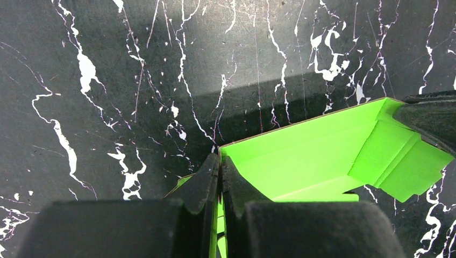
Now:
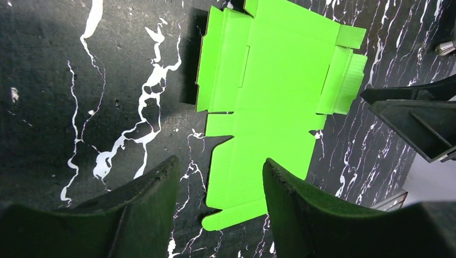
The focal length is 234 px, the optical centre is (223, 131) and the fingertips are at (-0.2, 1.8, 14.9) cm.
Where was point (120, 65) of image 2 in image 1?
[101, 181]
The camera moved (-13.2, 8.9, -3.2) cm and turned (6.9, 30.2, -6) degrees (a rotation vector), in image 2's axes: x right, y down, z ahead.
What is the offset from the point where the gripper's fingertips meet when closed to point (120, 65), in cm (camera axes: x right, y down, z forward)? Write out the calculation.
Match in image 1: (101, 181)
Lens distortion: small
Corrected for the turn = (101, 181) rotated by (-6.9, -30.2, 6) degrees = (-175, 226)
Shift in x = -175 - 120 = -295 px
Pixels from centre = -175 - 223 = -398 px
Depth = (focal length * move right - pixels from centre * move ahead) / shift = (234 * (-13.2) - (-398) * (-3.2)) / (-295) = (-3088.8 - 1273.6) / (-295) = -4362.4 / (-295) = 14.8 cm
Right of the camera = (x - centre x) * depth / focal length = (120 - 223) * 14.8 / 234 = -6.5 cm
Down from the camera = (y - centre y) * depth / focal length = (65 - 131) * 14.8 / 234 = -4.2 cm
From the fingertips = (right, down, depth) - fingertips = (-6.5, -4.2, 14.8) - (-0.2, 1.8, 14.9) = (-6.3, -6.0, -0.1) cm
Between the fingers? no
